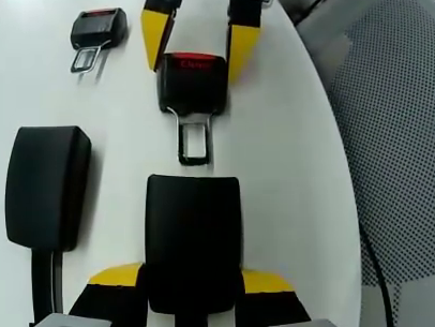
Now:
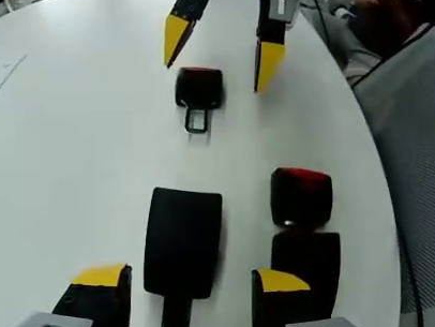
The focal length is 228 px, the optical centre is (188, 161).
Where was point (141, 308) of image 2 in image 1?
[22, 264]
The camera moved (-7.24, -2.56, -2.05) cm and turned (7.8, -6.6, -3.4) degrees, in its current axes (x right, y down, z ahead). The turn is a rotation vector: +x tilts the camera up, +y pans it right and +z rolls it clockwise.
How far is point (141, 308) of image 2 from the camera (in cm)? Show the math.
In image 1: (22, 264)
Lens distortion: too large to triangulate
Depth by eye ≈ 13.8 cm
